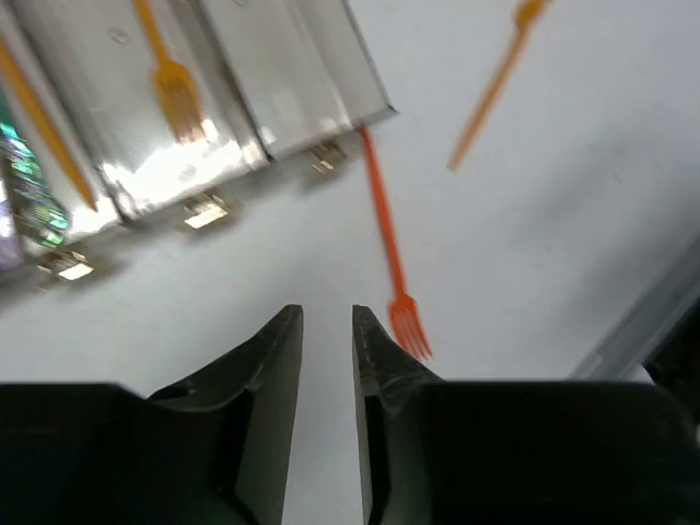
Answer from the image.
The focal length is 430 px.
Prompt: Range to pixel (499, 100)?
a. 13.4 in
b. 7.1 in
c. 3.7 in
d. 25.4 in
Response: a

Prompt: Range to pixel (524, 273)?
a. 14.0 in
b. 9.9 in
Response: a

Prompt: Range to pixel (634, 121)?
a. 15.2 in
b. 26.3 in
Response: a

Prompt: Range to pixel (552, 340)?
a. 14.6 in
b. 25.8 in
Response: a

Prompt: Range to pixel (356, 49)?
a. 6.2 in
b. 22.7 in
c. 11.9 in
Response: c

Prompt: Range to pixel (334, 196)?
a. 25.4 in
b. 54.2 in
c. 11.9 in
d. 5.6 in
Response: c

